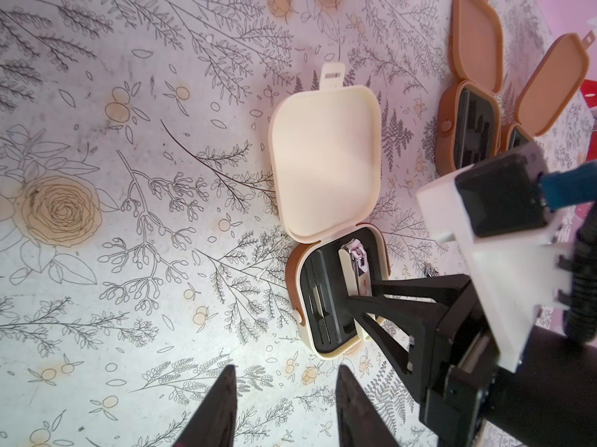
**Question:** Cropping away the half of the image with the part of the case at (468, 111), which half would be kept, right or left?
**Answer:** left

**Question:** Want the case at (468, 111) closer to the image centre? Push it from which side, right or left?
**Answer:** right

